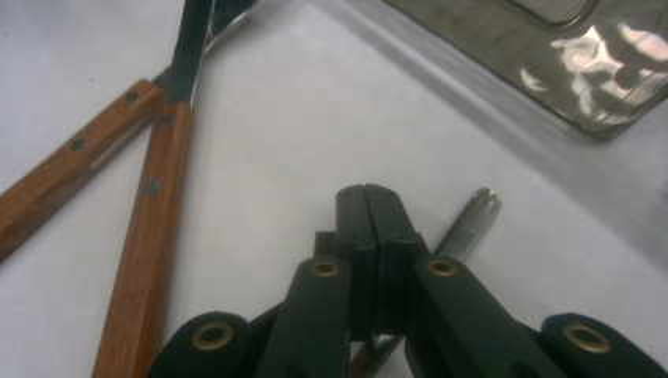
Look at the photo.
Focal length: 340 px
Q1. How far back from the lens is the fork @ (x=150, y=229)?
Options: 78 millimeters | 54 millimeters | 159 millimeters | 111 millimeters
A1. 111 millimeters

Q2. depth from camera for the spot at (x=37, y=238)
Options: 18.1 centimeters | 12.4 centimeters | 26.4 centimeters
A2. 12.4 centimeters

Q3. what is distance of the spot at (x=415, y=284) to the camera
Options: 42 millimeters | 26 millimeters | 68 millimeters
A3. 68 millimeters

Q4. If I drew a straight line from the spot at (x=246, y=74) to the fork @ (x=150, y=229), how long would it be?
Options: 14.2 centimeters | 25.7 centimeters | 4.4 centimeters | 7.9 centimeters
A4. 7.9 centimeters

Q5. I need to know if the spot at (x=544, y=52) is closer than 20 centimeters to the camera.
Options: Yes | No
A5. Yes

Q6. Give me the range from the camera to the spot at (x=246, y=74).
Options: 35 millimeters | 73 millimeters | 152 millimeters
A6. 152 millimeters

